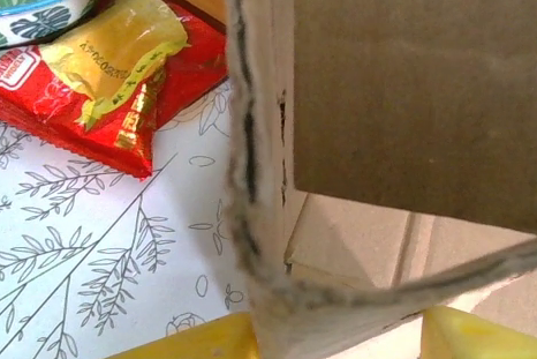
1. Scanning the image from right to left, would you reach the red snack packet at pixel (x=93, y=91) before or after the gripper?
after
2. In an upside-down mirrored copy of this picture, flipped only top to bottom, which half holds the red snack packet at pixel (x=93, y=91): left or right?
left
